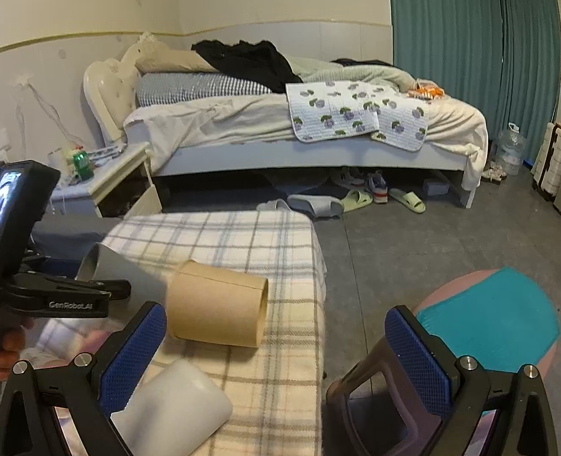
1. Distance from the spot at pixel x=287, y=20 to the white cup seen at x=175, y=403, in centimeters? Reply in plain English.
Taking depth into account, the white cup seen at x=175, y=403 and the spot at pixel x=287, y=20 are 273.7 cm apart.
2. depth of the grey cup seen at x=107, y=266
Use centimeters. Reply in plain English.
Along the camera's viewing axis, the grey cup seen at x=107, y=266 is 20.9 cm out.
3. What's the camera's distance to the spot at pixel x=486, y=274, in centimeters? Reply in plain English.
Relative to the camera, the spot at pixel x=486, y=274 sits at a depth of 35.8 cm.
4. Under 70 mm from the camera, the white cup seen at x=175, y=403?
Nope.
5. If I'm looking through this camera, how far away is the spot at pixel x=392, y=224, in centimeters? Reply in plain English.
The distance from the camera to the spot at pixel x=392, y=224 is 125.1 cm.
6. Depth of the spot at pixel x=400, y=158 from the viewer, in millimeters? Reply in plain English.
The spot at pixel x=400, y=158 has a depth from the camera of 1170 mm.
